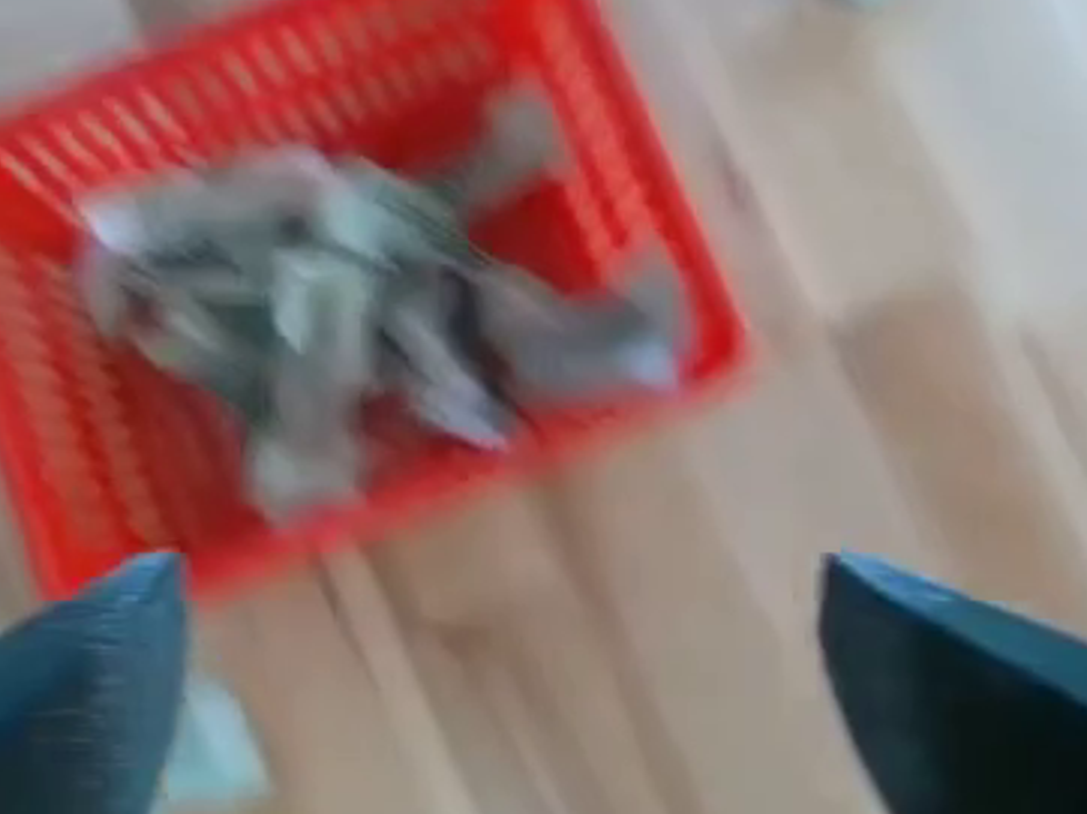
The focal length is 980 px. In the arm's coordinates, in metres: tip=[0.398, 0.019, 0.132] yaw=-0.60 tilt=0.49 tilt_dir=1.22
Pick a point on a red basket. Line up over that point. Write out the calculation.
Red basket: at (358, 64)
Spot straight below the gripper: (538, 561)
Error right in the picture ~ -0.040 m
Error up in the picture ~ 0.117 m
Picture right, in the arm's axes = (cos(yaw), sin(yaw)) = (cos(-0.60), sin(-0.60)) = (0.825, -0.565)
Picture up, in the arm's axes = (-sin(yaw), cos(yaw)) = (0.565, 0.825)
Move = error right * picture right + error up * picture up = -0.040 * (0.825, -0.565) + 0.117 * (0.565, 0.825) = (0.033, 0.119) m
Target = tip + move = (0.398, 0.019) + (0.033, 0.119) = (0.431, 0.138) m
Distance to move = sqrt(0.033**2 + 0.119**2) = 0.123 m
Lined up already (within 0.02 m)? 0.123 >= 0.02, so no
